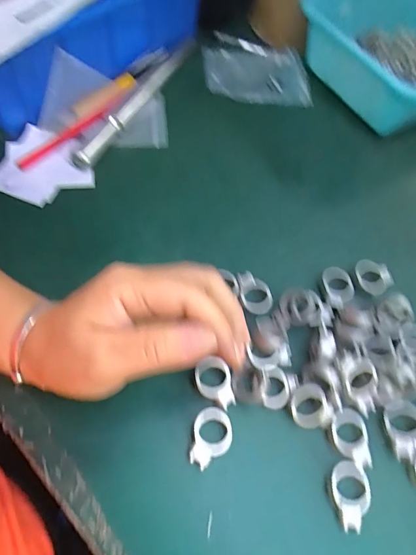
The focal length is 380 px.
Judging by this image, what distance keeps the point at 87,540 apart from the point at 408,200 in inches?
16.17

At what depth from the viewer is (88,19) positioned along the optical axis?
330mm

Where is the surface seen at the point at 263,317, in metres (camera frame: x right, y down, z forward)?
(0.043, 0.031, 0.290)

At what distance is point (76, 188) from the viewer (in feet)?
1.15

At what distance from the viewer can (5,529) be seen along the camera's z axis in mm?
273

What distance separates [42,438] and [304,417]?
175 mm

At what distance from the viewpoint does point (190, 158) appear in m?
0.37

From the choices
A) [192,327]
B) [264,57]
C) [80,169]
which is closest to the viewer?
[192,327]

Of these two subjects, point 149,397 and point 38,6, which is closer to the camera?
point 149,397

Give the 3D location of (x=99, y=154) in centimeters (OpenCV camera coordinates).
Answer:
(-10.4, -11.8, 35.9)

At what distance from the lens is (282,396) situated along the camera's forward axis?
0.26m

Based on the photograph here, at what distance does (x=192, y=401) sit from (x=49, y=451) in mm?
97

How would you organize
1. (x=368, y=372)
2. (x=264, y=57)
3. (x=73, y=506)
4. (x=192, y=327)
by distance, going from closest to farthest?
(x=192, y=327), (x=73, y=506), (x=368, y=372), (x=264, y=57)

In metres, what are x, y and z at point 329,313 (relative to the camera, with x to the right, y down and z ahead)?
(0.098, 0.029, 0.304)

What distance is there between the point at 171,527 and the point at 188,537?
12mm

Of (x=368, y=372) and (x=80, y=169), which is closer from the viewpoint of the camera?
(x=368, y=372)

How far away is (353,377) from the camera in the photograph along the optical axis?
0.852ft

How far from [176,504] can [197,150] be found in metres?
0.30

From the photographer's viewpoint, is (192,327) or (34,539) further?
(34,539)

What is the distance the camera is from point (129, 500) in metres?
0.24

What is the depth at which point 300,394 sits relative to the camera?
0.836 ft

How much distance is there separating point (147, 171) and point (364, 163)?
0.23 meters

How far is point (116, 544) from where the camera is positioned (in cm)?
22.3
